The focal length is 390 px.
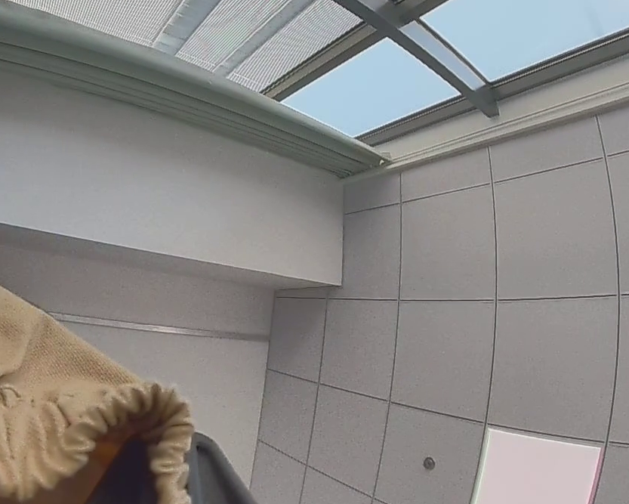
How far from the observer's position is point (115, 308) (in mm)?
2368

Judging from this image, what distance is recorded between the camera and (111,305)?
2.345m

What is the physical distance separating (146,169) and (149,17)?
2.638 feet

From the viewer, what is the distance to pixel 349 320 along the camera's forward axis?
9.338ft

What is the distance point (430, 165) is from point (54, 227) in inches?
87.85

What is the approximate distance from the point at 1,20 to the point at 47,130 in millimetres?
597

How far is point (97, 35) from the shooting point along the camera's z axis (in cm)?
133.9

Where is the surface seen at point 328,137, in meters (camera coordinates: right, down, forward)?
(0.101, -0.684, 2.385)

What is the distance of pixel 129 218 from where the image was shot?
1848mm

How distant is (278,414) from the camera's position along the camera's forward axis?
3.159 m

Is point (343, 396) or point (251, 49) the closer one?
point (251, 49)

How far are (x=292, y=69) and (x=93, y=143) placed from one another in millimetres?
1115

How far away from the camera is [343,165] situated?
281.4 cm

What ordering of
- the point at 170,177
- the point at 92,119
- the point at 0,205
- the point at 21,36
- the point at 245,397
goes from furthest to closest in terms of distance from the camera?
the point at 245,397
the point at 170,177
the point at 92,119
the point at 0,205
the point at 21,36

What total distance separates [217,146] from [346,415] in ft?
6.471

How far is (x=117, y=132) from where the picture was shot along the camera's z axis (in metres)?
1.795

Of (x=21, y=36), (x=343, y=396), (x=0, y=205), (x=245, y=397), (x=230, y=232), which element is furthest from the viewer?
(x=245, y=397)

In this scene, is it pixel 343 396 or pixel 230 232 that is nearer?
pixel 230 232

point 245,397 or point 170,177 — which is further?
point 245,397

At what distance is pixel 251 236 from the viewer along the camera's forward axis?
95.09 inches

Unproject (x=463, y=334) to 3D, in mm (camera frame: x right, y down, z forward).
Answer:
(836, 445, 2239)

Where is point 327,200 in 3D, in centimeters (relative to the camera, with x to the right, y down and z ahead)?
(9.8, -36.8, 291.1)

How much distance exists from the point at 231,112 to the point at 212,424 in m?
2.338
